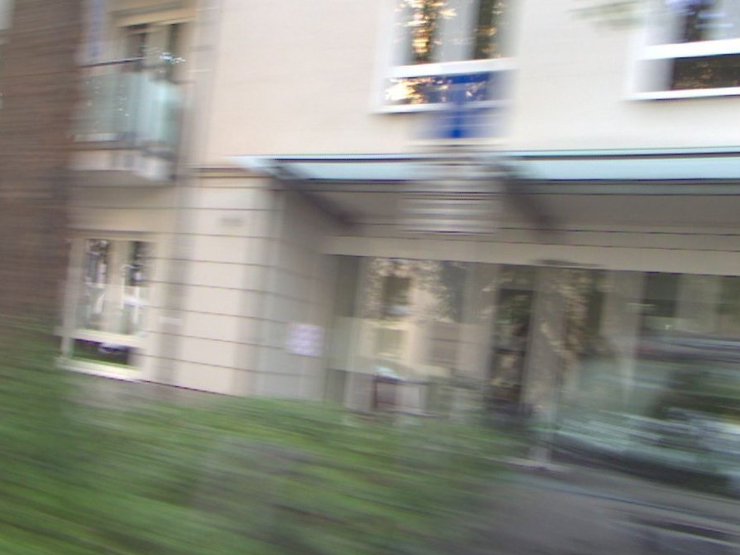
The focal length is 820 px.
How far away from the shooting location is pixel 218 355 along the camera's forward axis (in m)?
10.4

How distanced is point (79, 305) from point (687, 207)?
6633mm

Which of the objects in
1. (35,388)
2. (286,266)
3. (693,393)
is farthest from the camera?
(286,266)

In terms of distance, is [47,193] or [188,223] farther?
[188,223]

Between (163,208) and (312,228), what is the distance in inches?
80.2

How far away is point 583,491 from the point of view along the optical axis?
2.63 metres

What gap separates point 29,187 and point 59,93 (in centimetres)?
42

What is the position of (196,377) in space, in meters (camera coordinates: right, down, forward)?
(-2.29, 1.25, 10.57)

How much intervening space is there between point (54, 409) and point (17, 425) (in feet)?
0.54

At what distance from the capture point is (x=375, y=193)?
9601 millimetres

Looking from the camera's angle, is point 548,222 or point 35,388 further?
point 548,222

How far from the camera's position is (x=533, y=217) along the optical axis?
8949 millimetres

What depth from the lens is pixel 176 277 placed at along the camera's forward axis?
10.8 meters

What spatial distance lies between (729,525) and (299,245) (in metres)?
8.77

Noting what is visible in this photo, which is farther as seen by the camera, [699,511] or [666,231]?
[666,231]

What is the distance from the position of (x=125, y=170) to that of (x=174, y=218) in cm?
94

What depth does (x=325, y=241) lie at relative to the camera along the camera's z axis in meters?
11.4

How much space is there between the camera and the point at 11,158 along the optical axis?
3487mm

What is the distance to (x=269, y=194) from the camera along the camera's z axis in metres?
10.3

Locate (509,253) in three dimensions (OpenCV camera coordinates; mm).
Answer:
(1675, -270, 10232)

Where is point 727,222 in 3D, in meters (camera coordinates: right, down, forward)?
(3.75, -0.54, 9.00)

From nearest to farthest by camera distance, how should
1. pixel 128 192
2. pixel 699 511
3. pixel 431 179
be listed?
1. pixel 699 511
2. pixel 431 179
3. pixel 128 192

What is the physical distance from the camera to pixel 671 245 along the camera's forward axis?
369 inches
